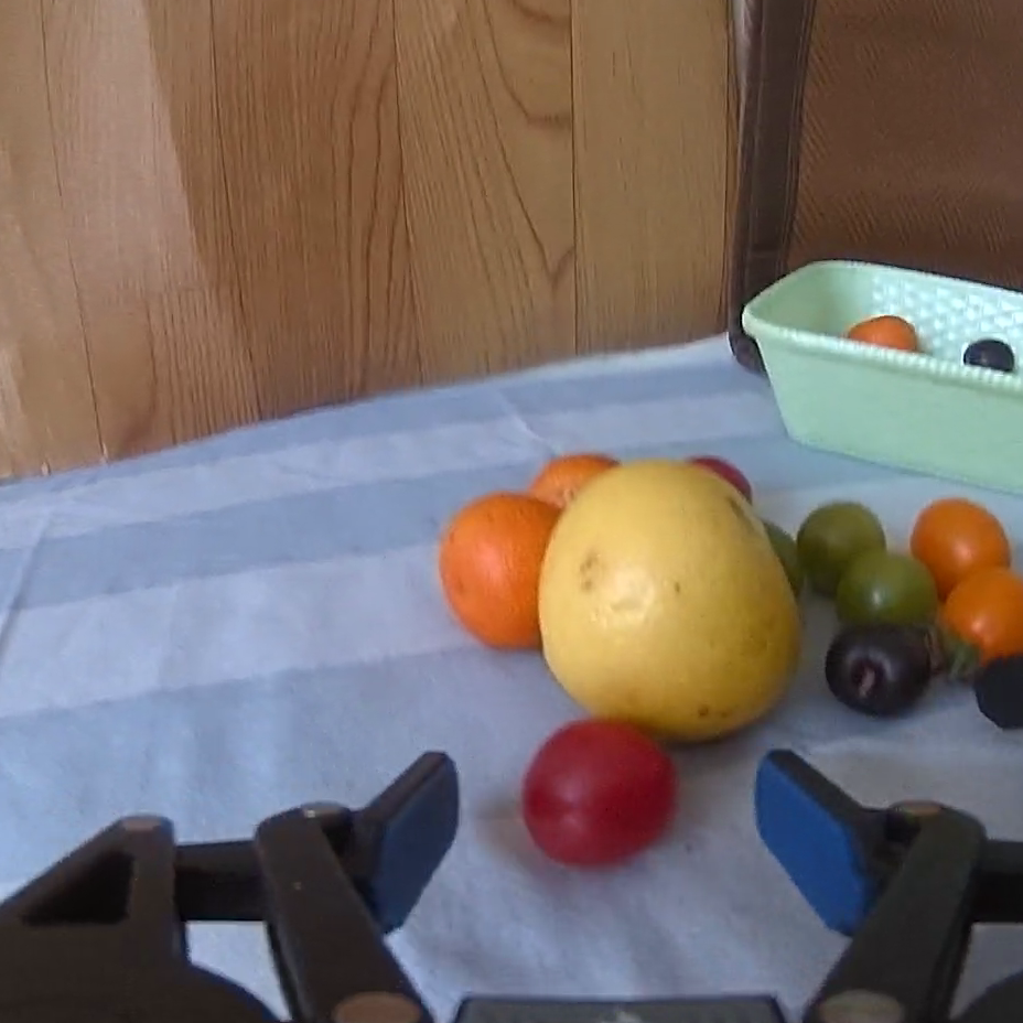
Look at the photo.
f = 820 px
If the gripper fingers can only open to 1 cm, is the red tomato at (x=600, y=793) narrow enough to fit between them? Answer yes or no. No.
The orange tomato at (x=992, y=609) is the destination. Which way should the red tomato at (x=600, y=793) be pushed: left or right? Right.
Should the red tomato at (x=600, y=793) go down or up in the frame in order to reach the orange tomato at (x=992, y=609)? Up.
